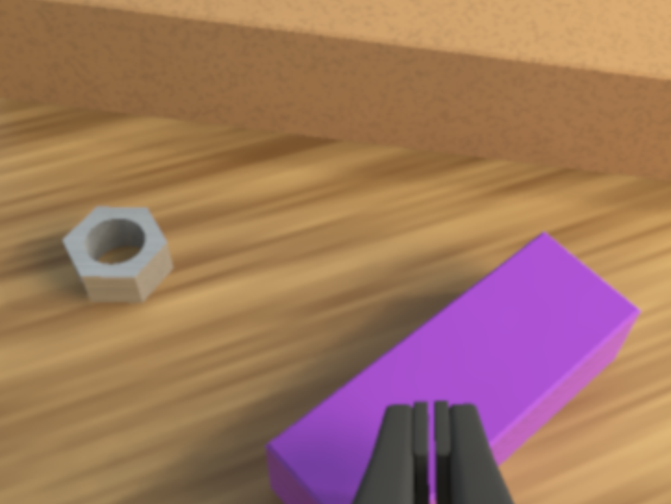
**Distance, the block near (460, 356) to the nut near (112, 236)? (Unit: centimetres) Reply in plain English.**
Straight-line distance, the block near (460, 356) to the nut near (112, 236): 8.7 centimeters.

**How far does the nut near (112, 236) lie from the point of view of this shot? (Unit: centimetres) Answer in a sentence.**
Looking through the camera, the nut near (112, 236) is about 20.2 centimeters away.

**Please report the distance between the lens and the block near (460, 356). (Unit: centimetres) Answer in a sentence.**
The distance from the camera to the block near (460, 356) is 16.4 centimeters.

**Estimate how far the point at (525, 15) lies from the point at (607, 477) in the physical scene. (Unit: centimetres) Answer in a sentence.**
The distance of the point at (607, 477) from the point at (525, 15) is about 11.0 centimeters.

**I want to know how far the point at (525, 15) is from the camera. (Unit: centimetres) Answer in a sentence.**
The depth of the point at (525, 15) is 20.6 centimeters.

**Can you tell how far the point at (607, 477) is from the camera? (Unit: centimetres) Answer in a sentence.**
From the viewpoint of this photo, the point at (607, 477) is 17.1 centimeters away.

